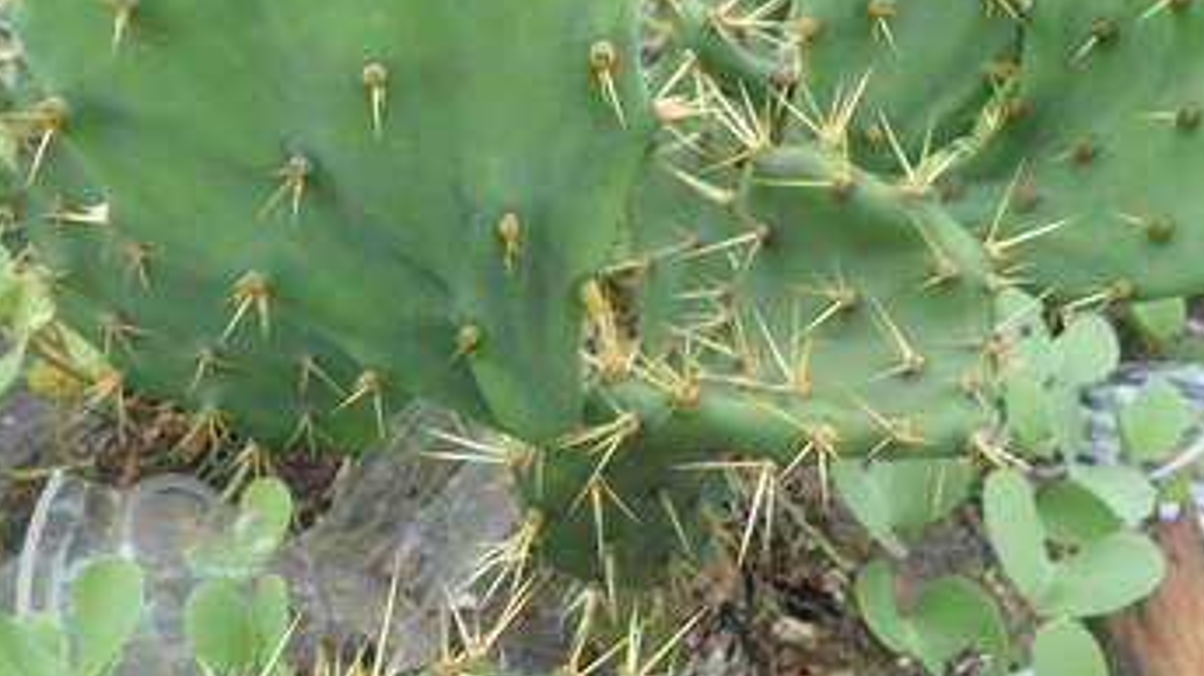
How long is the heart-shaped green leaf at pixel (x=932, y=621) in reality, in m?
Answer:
close to 0.054 meters
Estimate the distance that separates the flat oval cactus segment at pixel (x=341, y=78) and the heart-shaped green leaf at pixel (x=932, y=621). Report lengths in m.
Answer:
My estimate is 0.299 meters.
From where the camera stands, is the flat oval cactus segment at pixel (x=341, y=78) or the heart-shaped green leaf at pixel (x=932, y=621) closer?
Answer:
The flat oval cactus segment is closer.
